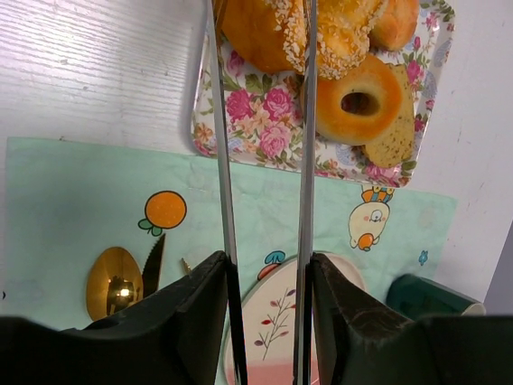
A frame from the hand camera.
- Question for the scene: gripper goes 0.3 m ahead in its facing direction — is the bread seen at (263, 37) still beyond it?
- No
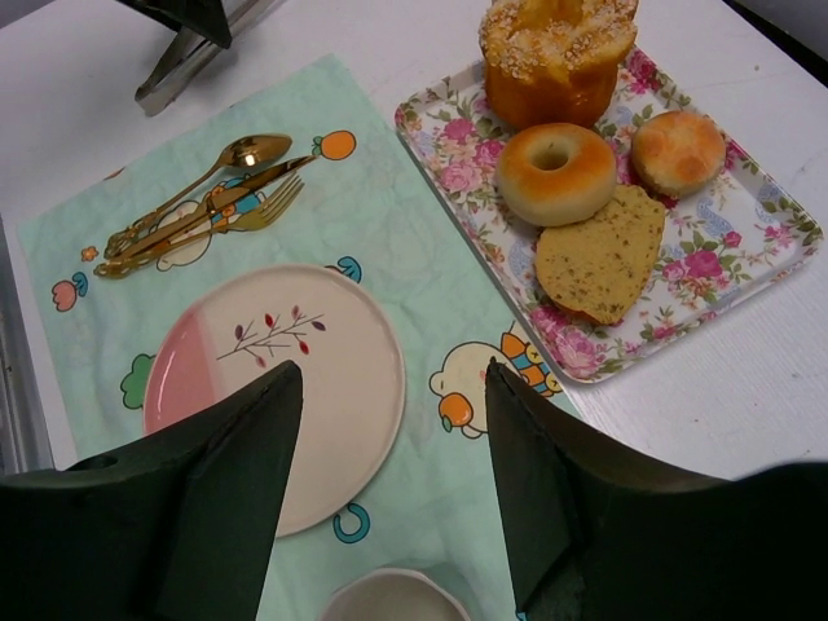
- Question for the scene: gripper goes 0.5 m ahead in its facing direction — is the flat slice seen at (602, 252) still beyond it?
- No
